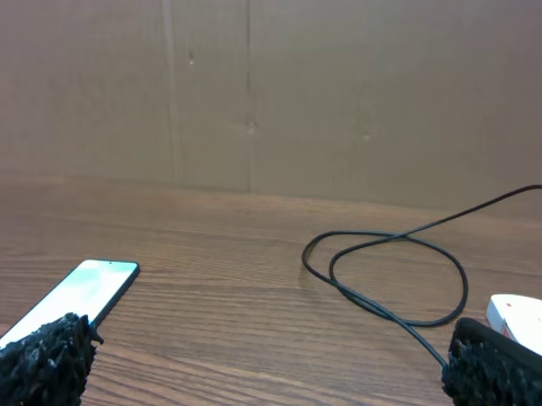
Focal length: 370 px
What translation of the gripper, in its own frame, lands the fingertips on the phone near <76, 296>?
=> Left 21.1 cm / down 18.0 cm / forward 23.5 cm.
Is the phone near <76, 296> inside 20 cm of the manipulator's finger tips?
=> No.
